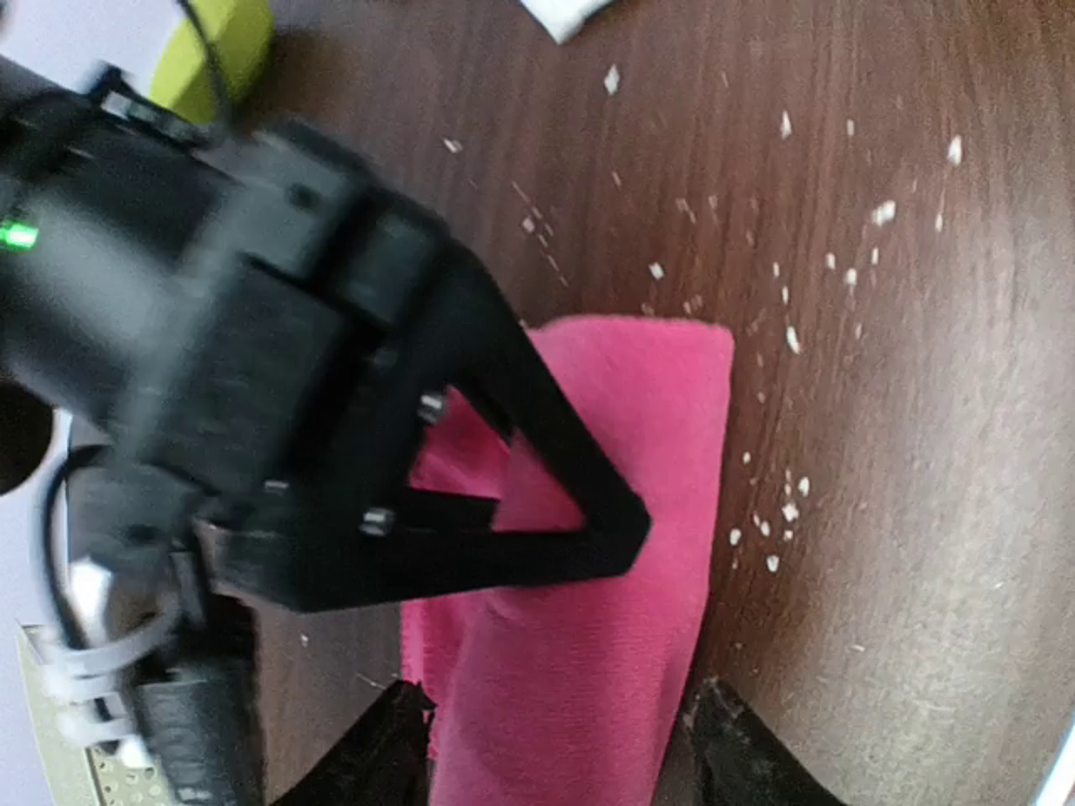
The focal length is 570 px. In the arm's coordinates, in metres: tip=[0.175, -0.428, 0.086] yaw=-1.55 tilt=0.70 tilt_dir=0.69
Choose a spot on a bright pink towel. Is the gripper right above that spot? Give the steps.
Bright pink towel: at (555, 684)
Going straight down, the gripper lands at: (637, 651)
Error right in the image ≈ -0.017 m
Error up in the image ≈ -0.007 m
Image right, in the arm's axes = (cos(yaw), sin(yaw)) = (cos(-1.55), sin(-1.55)) = (0.021, -1.000)
Image up, in the arm's axes = (-sin(yaw), cos(yaw)) = (1.000, 0.021)
Move = error right × image right + error up × image up = -0.017 × (0.021, -1.000) + (-0.007) × (1.000, 0.021) = (-0.007, 0.017) m
New position = tip + move = (0.175, -0.428) + (-0.007, 0.017) = (0.168, -0.411) m
Distance to move = √((-0.007)² + 0.017²) = 0.018 m
Lined up (within 0.02 m)? 0.018 < 0.02, so yes
